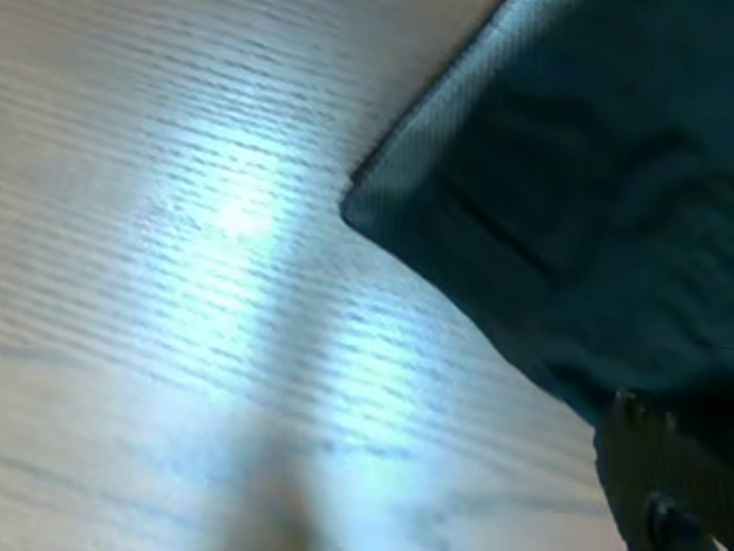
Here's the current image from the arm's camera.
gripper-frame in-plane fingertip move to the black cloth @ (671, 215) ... 12.8 cm to the right and 3.3 cm down.
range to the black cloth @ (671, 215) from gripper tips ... 18.0 cm.
